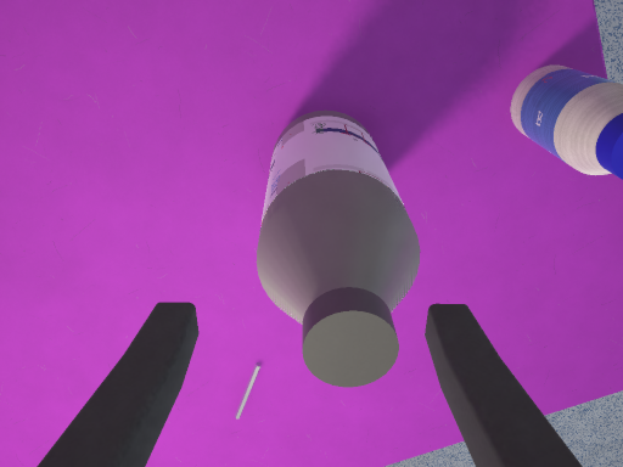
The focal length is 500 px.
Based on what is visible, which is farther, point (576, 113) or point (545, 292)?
point (545, 292)

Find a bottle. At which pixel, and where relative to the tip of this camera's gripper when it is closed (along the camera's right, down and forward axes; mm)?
(336, 247), offset (9, -16, 54)

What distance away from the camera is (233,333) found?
0.377 meters

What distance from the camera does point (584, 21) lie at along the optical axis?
0.285 metres

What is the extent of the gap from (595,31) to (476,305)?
0.193 meters

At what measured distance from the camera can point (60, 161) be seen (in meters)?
0.315

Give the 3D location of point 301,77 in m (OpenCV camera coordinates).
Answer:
(-0.006, -0.092, 0.295)

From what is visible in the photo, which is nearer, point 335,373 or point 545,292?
point 335,373

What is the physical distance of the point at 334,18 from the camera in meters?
0.281

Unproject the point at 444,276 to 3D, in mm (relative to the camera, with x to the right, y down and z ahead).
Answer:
(95, 31, 358)

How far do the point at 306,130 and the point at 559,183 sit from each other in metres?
0.176

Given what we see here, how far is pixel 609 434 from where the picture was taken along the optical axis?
4.442 feet

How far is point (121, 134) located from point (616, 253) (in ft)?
1.124

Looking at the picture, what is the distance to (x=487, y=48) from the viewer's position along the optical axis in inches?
11.42

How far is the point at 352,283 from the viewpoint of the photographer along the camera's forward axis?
0.546ft

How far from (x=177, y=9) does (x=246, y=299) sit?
0.195 meters

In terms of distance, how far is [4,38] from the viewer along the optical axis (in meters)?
0.282

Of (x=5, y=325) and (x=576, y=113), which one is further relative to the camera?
(x=5, y=325)
